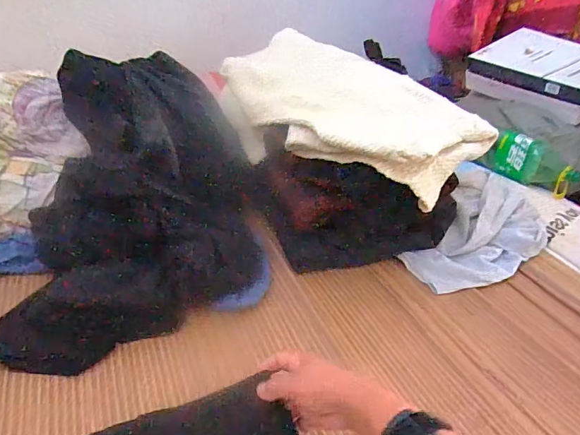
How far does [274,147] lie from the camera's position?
2.320ft

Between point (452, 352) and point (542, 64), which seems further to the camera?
point (542, 64)

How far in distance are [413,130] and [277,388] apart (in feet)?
1.39

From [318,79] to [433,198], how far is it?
0.30 metres

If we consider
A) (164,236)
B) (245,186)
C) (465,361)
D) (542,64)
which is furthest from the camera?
(542,64)

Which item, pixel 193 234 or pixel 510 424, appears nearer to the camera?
pixel 510 424

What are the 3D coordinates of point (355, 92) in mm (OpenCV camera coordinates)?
(112, -211, 711)

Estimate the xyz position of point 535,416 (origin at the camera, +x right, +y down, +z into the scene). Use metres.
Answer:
(0.309, 0.251, 0.519)

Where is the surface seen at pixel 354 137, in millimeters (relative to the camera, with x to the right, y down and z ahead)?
(104, -127, 668)

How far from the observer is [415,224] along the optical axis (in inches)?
28.91

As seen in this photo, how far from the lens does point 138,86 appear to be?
713 millimetres

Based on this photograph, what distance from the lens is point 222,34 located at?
5.558 ft

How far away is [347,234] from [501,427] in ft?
1.18

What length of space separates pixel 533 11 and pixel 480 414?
1098 mm

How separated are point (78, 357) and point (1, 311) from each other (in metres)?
0.16

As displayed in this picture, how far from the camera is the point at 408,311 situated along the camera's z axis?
657mm

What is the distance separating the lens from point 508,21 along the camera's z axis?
1.18 m

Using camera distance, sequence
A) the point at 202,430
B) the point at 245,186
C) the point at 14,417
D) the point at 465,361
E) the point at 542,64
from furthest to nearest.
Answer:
1. the point at 542,64
2. the point at 245,186
3. the point at 465,361
4. the point at 14,417
5. the point at 202,430

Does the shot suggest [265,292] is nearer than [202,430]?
No

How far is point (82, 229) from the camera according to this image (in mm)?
650

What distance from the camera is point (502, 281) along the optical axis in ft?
2.31

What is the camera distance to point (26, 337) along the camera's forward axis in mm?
576

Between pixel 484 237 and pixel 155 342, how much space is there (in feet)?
1.92
